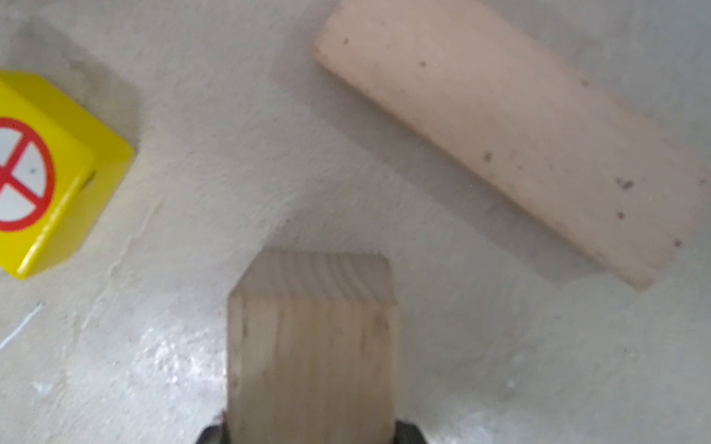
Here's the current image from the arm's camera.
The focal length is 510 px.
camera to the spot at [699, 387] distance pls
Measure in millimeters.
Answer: About 120 millimeters.
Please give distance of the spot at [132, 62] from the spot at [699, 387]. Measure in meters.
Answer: About 0.138 meters.
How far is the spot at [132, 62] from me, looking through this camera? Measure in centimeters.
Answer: About 10.9 centimeters.
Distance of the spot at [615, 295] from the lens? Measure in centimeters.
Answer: About 11.6 centimeters.
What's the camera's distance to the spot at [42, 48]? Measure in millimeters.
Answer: About 109 millimeters.
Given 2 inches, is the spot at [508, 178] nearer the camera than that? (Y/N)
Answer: N.
